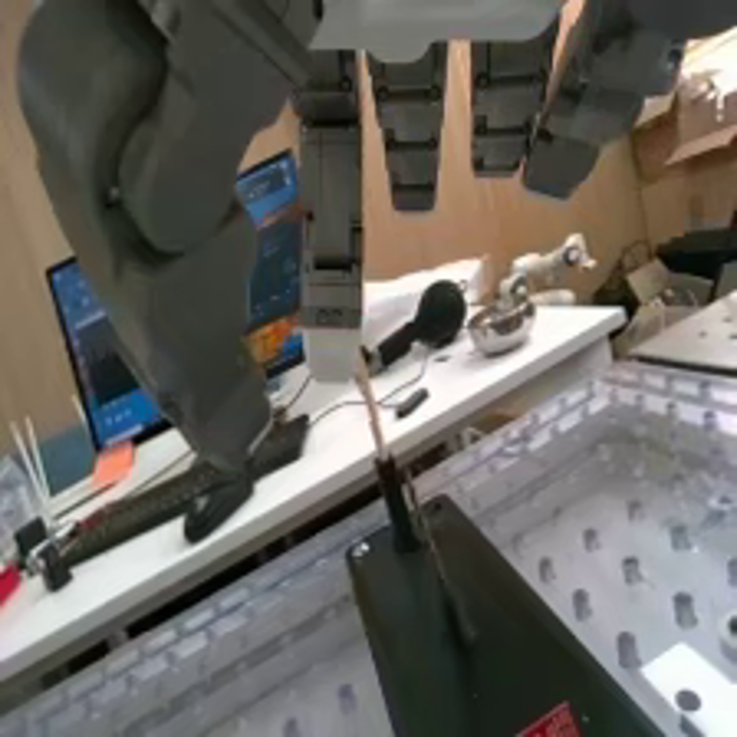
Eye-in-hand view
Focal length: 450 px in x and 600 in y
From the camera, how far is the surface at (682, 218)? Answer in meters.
2.70 meters
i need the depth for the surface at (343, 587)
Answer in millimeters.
259 millimeters
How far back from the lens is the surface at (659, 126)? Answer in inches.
107 inches
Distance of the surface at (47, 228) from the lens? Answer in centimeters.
238 centimeters
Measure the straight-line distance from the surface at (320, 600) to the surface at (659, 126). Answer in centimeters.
326 centimeters
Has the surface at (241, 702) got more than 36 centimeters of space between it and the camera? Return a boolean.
false
